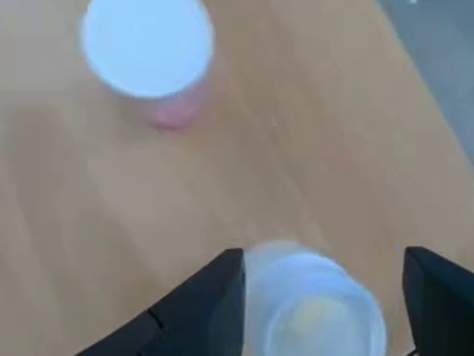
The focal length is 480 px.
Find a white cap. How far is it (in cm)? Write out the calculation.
Position in the image: (147, 33)
Opposite edges: (80, 36), (212, 36)
Apparent span = 212 - 80 = 132 px
Real span ≈ 2.6 cm
Distance = focal length × real span / apparent span = 480 × 2.6 / 132 = 9.5 cm
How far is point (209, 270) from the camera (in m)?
0.092
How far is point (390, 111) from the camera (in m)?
0.171
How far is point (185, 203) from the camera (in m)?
0.159
